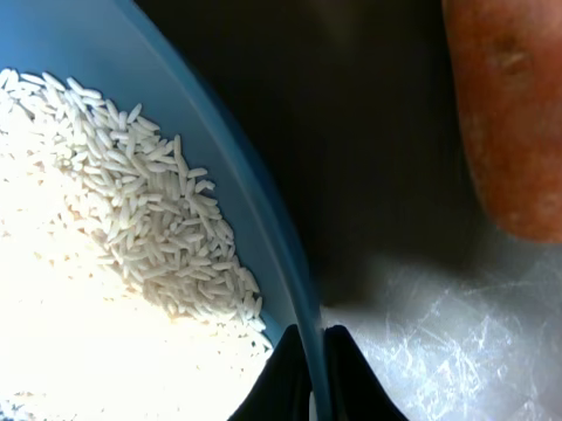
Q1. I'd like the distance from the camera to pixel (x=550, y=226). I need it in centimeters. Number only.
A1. 6.9

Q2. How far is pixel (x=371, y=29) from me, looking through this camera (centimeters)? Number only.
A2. 8.8

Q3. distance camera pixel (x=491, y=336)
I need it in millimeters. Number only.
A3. 99

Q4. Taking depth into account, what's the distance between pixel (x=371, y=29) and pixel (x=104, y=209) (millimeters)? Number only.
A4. 84

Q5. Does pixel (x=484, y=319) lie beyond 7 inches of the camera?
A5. No.

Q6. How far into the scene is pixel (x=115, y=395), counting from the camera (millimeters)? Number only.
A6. 129

